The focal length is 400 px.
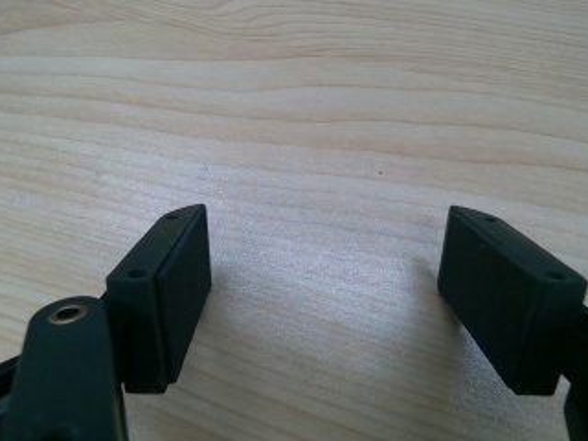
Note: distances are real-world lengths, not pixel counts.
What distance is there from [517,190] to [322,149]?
62 millimetres

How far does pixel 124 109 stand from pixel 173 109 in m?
0.02

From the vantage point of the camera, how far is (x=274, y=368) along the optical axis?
0.10 metres

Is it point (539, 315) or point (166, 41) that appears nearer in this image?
point (539, 315)

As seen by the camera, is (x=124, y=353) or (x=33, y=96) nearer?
(x=124, y=353)

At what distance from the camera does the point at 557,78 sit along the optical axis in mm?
147

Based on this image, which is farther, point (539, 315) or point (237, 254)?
point (237, 254)

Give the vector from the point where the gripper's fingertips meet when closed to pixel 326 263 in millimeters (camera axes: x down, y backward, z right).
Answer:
(5, 2, 0)

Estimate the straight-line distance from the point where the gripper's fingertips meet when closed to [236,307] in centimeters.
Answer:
3.0

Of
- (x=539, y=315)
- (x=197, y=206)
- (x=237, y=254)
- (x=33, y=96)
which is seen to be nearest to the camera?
(x=539, y=315)

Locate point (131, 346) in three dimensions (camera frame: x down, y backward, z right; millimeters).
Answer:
(21, -66, -27)

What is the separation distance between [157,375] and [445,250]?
0.07 m

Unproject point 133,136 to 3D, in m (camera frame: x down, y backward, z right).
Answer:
(-0.027, -0.130, -0.053)

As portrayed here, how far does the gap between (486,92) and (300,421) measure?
0.12 meters

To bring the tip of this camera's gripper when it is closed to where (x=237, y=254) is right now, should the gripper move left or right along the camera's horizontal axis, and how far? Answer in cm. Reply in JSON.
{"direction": "left", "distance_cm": 2.4}

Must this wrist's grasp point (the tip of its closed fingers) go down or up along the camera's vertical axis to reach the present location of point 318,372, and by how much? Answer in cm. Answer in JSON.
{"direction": "down", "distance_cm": 3.0}

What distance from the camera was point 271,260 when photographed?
11.0cm

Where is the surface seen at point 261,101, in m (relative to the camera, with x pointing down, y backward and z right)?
(-0.041, -0.139, -0.011)

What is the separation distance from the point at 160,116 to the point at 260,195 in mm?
47

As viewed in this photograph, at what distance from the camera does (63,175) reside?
123 mm

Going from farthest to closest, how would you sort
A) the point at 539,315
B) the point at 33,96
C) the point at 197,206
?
the point at 33,96 → the point at 197,206 → the point at 539,315

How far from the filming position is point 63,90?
14.0cm

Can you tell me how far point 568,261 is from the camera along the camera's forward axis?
0.11m

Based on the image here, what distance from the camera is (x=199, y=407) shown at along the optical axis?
0.09 m

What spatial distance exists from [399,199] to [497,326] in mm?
54

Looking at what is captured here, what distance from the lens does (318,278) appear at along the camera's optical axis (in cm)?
10.8

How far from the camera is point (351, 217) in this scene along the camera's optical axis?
11.7 cm
